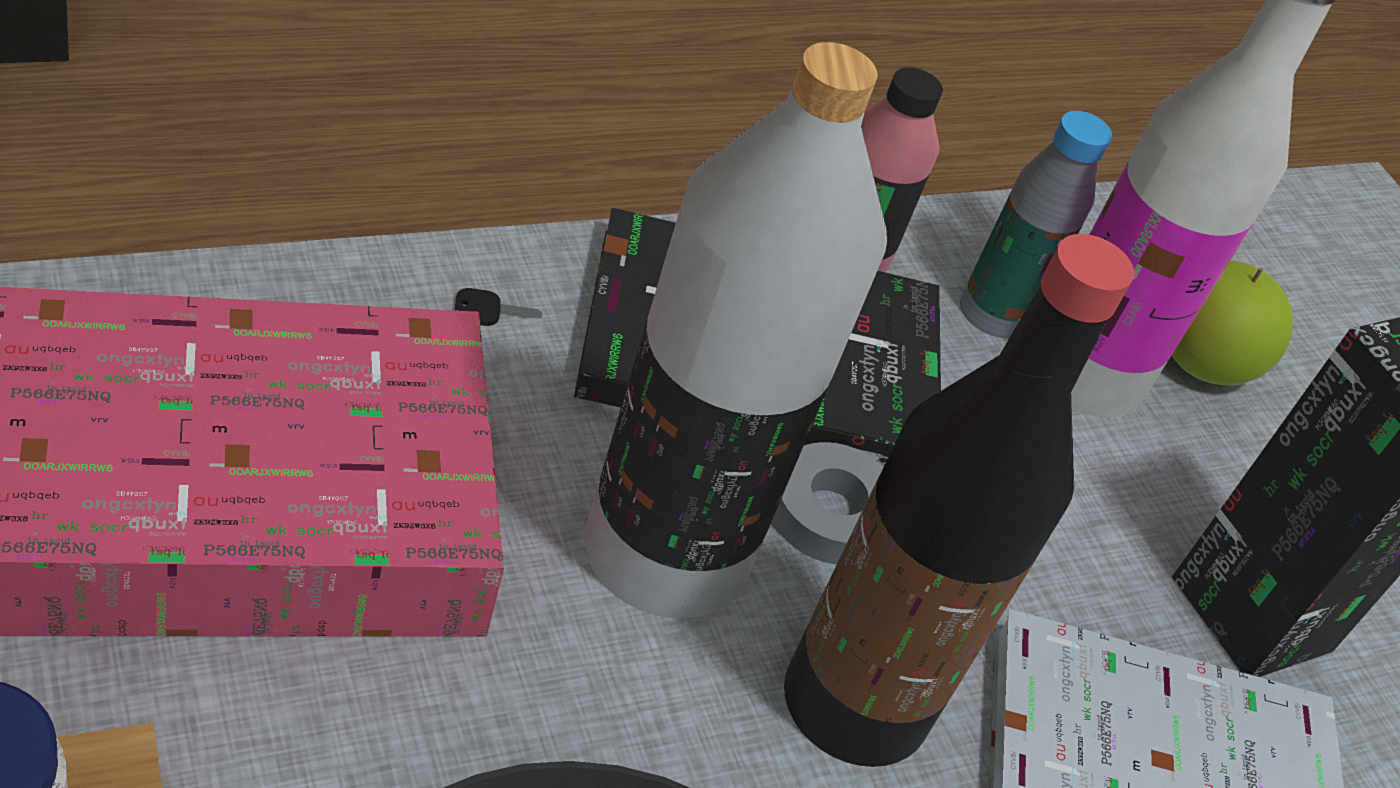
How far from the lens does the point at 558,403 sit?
93.9 centimetres

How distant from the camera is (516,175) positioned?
2.085 meters

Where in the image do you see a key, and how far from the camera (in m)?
[490, 306], 0.973 m

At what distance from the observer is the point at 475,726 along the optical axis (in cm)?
79.3

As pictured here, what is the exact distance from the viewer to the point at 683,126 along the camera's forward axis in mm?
2226

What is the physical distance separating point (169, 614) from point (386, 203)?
1.272 meters

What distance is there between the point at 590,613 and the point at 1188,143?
0.395m

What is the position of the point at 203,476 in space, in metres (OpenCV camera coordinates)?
(-0.225, 0.037, 0.781)

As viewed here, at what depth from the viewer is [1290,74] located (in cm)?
88.0

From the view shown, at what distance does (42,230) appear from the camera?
1.846m

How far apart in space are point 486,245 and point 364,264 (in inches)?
2.94

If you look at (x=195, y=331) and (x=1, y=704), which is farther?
(x=195, y=331)

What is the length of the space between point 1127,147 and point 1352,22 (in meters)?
0.666

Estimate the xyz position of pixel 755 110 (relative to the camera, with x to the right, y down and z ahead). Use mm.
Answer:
(74, -377, 2285)

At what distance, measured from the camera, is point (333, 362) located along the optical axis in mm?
846

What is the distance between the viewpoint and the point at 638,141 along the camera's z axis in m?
2.184

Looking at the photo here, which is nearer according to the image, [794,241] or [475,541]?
[794,241]
